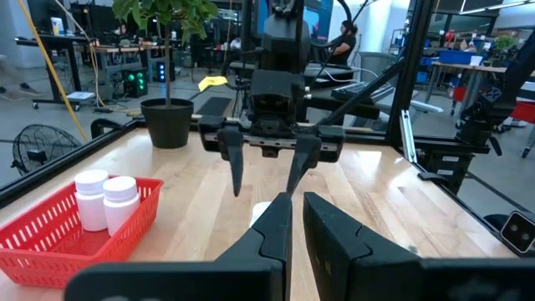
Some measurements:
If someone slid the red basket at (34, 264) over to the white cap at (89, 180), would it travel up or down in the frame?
up
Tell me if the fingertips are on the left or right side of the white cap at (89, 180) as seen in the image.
right
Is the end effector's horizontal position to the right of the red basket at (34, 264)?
yep
